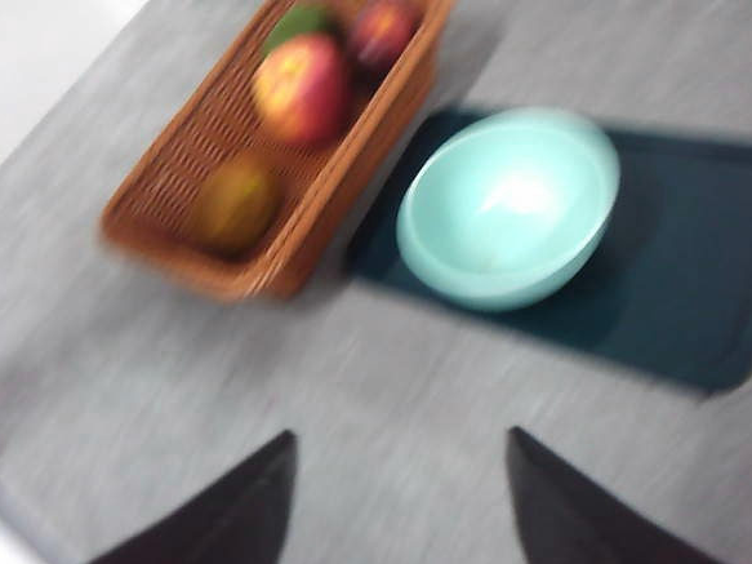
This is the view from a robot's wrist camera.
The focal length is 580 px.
### The yellowish fruit, left of the hand or right of it?
left

### With depth held fixed, what translation aligns the gripper with the red-and-yellow apple, in cm? Roughly is fine.
left 7; up 7

### If the gripper moves 25 cm in the direction it points, is it still short of the yellowish fruit, or not?
Yep

### What is the forward (approach-axis) distance from the jaw tips to the red-and-yellow apple, in cm? Roughly is fine. Leave out the unit.
36

